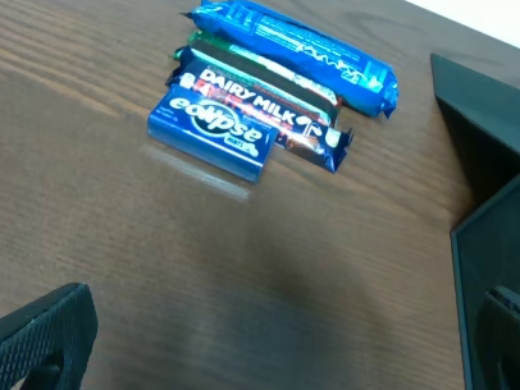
Looking through the camera, the blue wrapper located at (249, 24) is about thirty-three centimetres away.
A gripper closing on the blue wrapper located at (249, 24) needs an opening of about four centimetres.
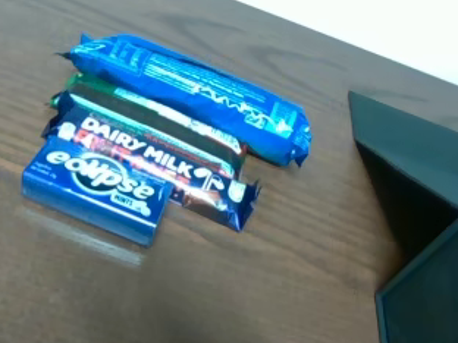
Looking through the camera, the shiny blue foil packet located at (225, 101) is about thirty-three centimetres away.
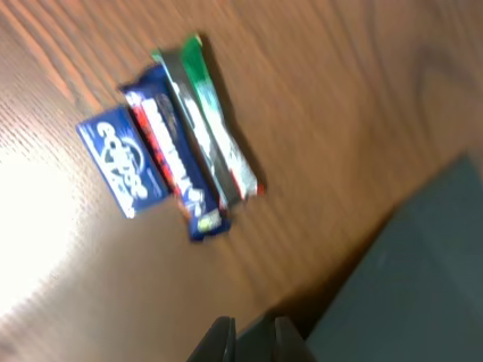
Looking through the camera, the shiny blue foil packet located at (146, 92) is about twenty-eight centimetres away.
